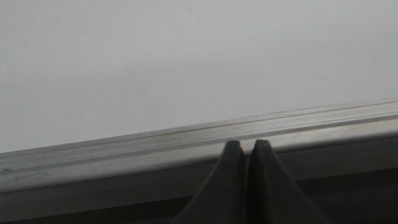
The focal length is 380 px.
- tool tip to the rail @ 308,125, distance please
Reply in plain English.
- 8 cm, roughly.
